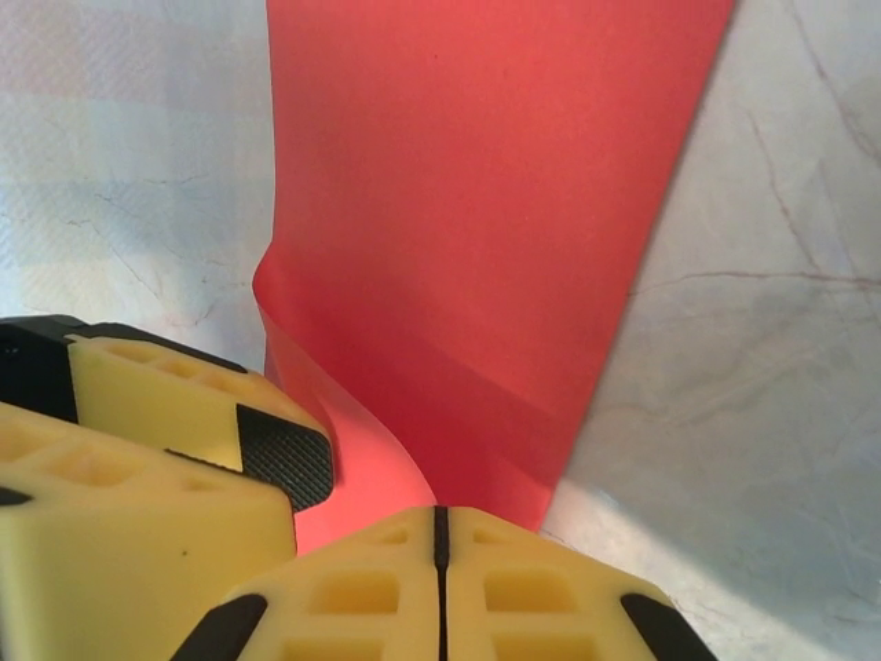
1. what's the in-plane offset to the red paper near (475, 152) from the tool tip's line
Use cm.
0.6 centimetres to the right and 5.8 centimetres up.
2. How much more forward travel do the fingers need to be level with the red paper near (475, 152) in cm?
3.6 centimetres forward.
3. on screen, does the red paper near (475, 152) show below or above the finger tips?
Above.
